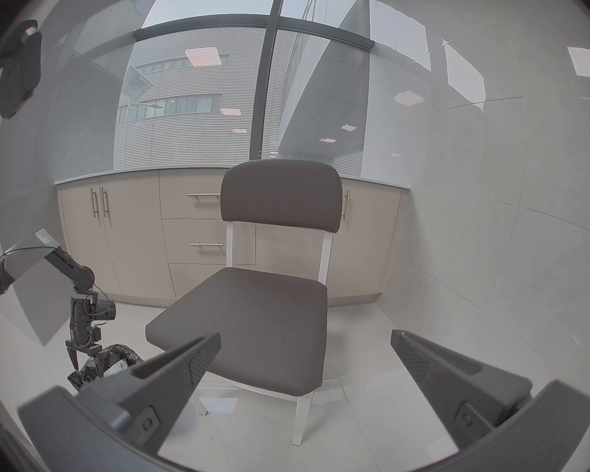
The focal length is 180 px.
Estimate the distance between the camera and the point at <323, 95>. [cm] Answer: 112.2
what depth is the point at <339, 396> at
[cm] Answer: 53.0
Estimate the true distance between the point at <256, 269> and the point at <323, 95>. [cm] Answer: 128.3
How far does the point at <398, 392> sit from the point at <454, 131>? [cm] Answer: 113.4
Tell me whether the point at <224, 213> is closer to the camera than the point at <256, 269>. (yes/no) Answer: Yes
